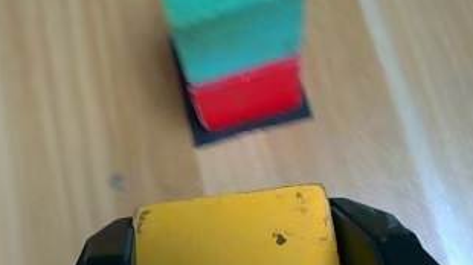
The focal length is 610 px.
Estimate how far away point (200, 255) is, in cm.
11.2
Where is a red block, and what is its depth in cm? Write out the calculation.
Location: (267, 90)
Opposite edges: (196, 111), (299, 82)
Apparent span = √((299 - 196)² + (111 - 82)²) = 107 px
True span ≈ 3.9 cm
Depth = focal length · true span / apparent span = 610 · 3.9 / 107 = 22.2 cm
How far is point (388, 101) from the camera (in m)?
0.24
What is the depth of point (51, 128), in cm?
26.4
